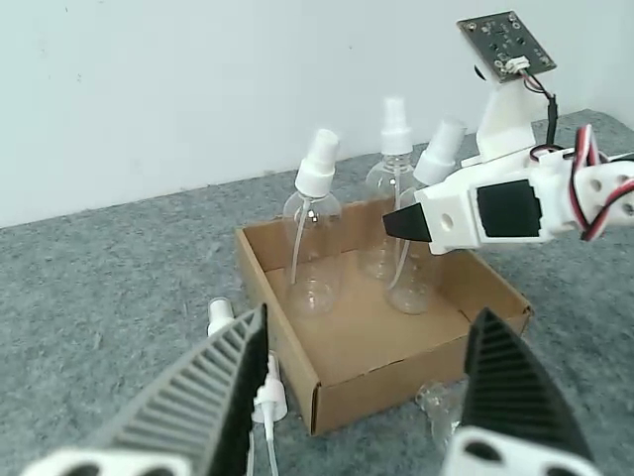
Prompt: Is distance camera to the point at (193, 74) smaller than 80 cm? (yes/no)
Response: yes

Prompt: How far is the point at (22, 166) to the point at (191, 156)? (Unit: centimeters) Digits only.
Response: 18.6

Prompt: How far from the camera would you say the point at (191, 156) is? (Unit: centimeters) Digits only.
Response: 57.4

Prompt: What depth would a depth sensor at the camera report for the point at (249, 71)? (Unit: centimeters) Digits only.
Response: 53.6

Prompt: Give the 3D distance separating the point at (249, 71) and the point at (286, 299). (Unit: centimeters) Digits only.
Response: 28.9

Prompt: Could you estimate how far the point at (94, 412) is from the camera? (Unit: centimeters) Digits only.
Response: 33.5

